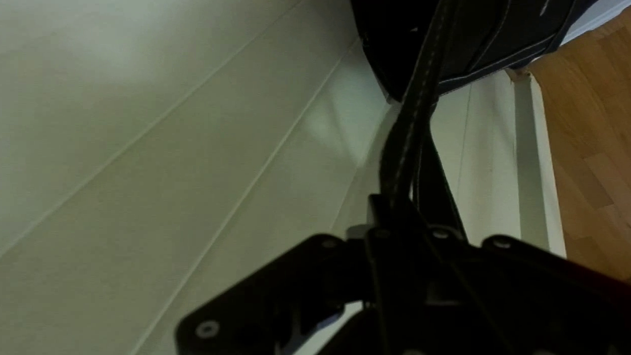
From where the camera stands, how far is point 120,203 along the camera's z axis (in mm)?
231

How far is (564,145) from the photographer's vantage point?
3.458ft

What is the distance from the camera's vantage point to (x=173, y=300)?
0.23 metres

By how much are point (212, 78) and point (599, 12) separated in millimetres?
802

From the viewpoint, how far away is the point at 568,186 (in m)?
1.13

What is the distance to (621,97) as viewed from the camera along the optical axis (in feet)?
3.03

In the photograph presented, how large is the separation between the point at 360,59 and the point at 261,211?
288 mm

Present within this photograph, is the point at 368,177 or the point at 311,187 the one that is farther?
the point at 368,177

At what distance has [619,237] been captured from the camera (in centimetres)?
119.1

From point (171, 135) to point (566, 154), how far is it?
3.789 ft

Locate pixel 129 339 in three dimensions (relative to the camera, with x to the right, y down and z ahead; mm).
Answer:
(-103, 89, 206)

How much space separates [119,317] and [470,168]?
516 millimetres

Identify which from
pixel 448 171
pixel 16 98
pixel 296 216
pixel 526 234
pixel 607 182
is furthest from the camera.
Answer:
pixel 607 182

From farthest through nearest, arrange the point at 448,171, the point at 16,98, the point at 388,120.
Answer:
the point at 448,171, the point at 388,120, the point at 16,98

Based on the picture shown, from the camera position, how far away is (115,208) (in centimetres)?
22.8

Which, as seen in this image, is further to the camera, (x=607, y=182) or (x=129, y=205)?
(x=607, y=182)

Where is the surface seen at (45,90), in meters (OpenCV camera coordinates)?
(-0.163, -0.053, 0.226)

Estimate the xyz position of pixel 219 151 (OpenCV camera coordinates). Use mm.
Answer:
(-75, -20, 291)

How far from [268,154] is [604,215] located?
50.04 inches

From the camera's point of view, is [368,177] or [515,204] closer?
[368,177]

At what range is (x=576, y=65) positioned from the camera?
919 mm

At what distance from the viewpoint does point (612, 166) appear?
1.04 meters

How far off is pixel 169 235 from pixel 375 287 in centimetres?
18.6
